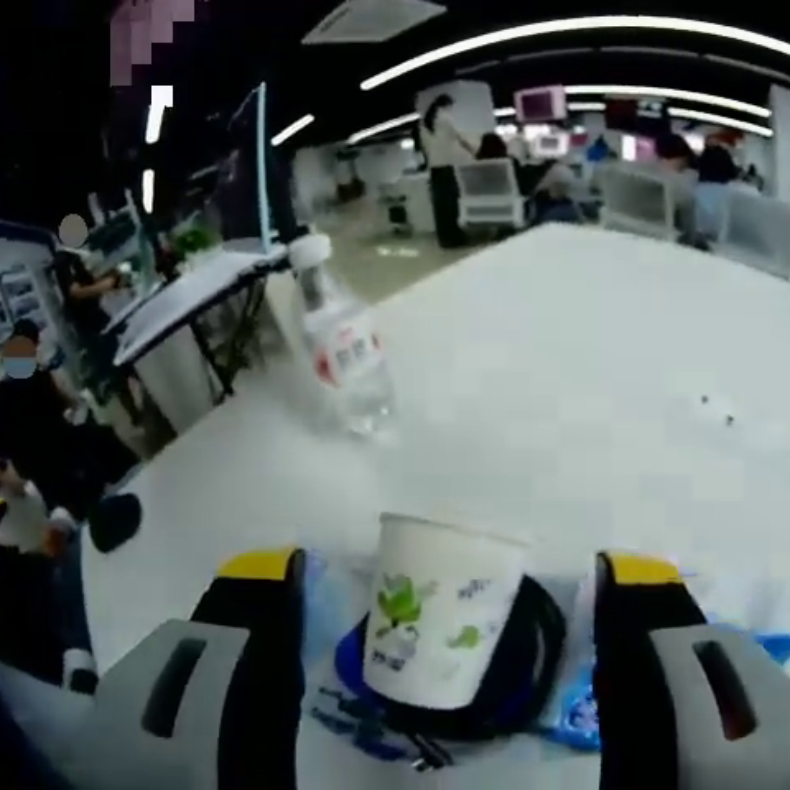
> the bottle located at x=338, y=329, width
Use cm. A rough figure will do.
Roughly 6 cm.
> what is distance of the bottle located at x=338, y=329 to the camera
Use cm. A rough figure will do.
Around 24 cm.
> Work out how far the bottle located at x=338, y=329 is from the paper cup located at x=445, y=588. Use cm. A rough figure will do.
Approximately 19 cm.
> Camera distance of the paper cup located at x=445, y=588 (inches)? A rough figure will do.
Around 5 in.
